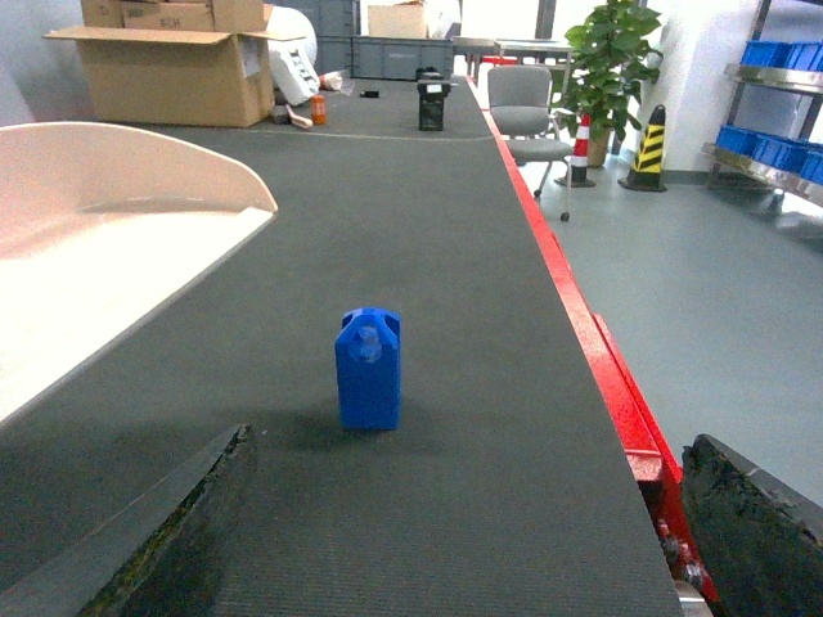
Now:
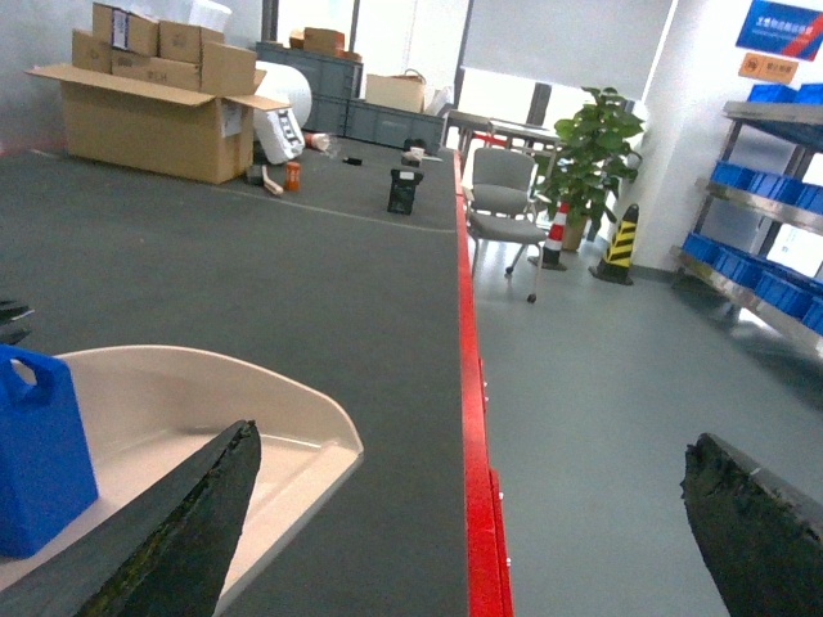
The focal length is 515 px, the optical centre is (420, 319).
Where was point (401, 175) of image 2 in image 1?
[429, 89]
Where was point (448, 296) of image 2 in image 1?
[503, 189]
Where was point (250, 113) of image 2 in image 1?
[265, 52]
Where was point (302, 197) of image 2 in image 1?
[332, 128]
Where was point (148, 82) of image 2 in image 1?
[162, 30]
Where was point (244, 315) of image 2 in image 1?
[314, 224]
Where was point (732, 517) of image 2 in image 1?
on the gripper
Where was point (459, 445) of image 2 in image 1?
[556, 301]
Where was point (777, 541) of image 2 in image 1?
on the gripper
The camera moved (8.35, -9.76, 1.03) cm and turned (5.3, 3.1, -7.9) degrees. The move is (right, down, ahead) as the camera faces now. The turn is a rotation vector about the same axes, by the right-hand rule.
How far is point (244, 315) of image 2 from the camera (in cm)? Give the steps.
Same point in image 1: (314, 224)
Lens distortion: small
With the camera's turn undone = (314, 224) rotated by (-5.3, -3.1, 7.9) degrees = (297, 256)
Disparity in y = 256 - 315 = -59 px
Pixels from centre = 256 - 319 = -63 px
Depth = (focal length × move down - pixels from centre × move ahead) / disparity = (515 × (-9.76) - (-63) × 1.03) / (-59) = (-5026.4 - (-64.89)) / (-59) = -4961.51 / (-59) = 84.1 cm
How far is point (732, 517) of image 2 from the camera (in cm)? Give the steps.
Same point in image 1: it moves with the camera, so can't triangulate
Depth by eye ≈ 8.4 cm
